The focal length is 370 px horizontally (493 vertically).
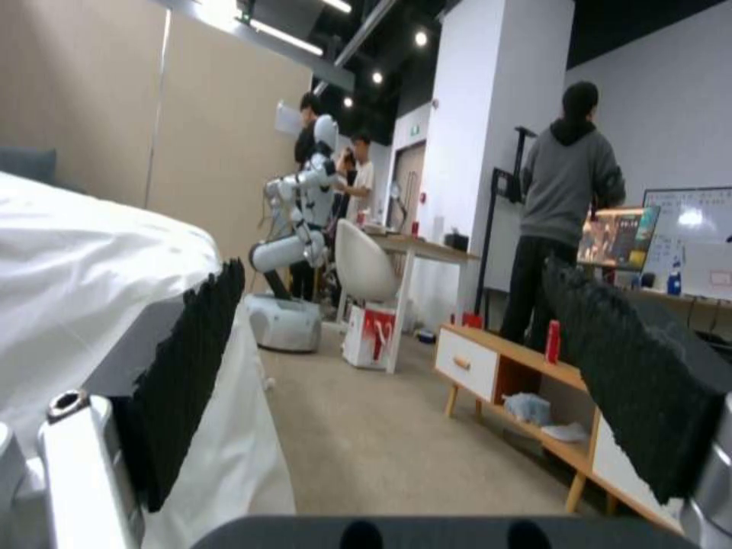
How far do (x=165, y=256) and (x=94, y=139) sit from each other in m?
3.39

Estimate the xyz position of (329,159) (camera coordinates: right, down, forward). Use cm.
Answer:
(-27.2, -55.6, 254.4)

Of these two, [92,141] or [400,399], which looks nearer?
[400,399]

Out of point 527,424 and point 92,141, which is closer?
point 527,424

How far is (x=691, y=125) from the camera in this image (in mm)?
3745

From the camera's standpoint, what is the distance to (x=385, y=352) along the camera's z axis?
2.46 m

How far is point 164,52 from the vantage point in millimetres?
3206

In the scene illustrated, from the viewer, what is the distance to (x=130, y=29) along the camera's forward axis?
312.4 cm

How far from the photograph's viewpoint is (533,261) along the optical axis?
2.28m

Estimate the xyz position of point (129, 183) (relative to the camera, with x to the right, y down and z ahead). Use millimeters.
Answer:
(-2028, -533, 3119)

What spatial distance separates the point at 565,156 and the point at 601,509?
4.883 feet

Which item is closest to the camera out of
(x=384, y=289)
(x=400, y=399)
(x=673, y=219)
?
(x=400, y=399)

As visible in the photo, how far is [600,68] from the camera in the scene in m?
4.72

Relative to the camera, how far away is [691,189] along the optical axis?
3627 millimetres

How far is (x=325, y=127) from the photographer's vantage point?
2644 millimetres

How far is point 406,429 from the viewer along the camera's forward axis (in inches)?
67.62

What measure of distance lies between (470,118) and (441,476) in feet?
10.94

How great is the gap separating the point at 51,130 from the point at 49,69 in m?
0.35

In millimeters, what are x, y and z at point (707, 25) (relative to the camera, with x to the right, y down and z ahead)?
(3381, -1803, 3743)

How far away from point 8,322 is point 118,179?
10.958ft

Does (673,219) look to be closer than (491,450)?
No

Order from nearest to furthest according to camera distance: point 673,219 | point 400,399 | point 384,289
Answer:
1. point 400,399
2. point 384,289
3. point 673,219

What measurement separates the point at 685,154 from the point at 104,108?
5458 mm
